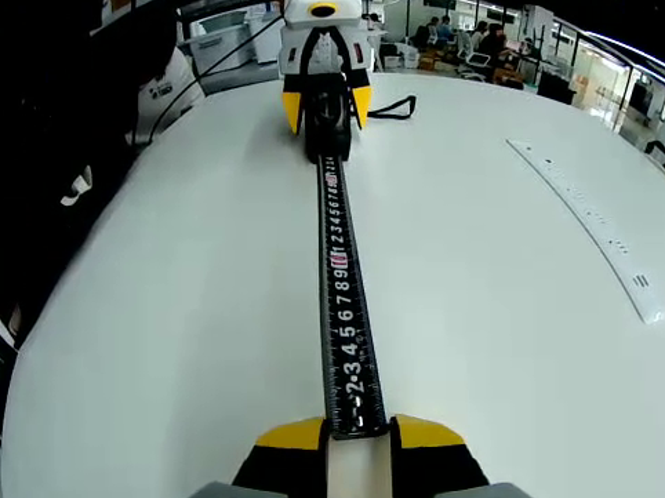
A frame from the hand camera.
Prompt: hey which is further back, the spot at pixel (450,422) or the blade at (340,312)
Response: The blade at (340,312)

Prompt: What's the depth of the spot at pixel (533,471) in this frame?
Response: 8.3 cm

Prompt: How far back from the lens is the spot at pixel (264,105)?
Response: 47.6 cm

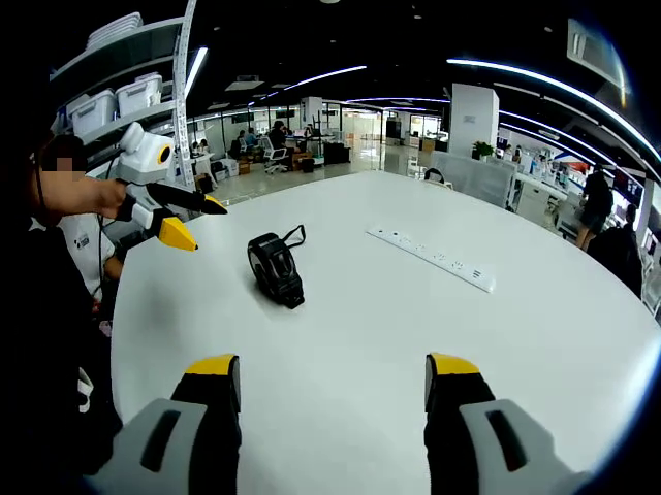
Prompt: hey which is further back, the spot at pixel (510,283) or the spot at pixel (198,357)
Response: The spot at pixel (510,283)

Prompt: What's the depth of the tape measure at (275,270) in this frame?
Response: 27.9 cm

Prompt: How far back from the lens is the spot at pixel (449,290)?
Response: 31.8 cm

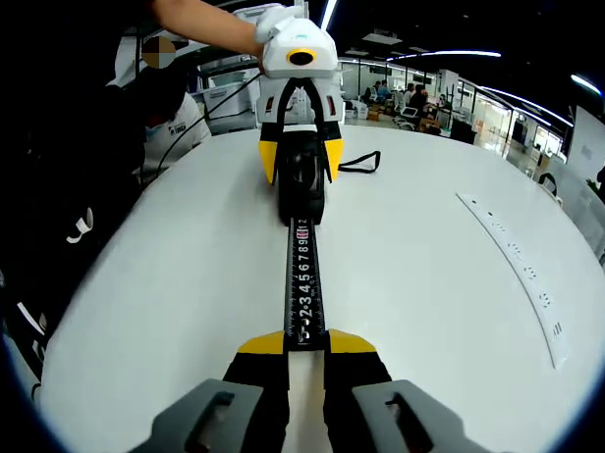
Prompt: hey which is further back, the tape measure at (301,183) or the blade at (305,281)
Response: The tape measure

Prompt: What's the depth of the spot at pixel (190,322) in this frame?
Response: 12.8 cm

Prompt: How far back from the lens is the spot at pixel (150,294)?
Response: 14.6 cm

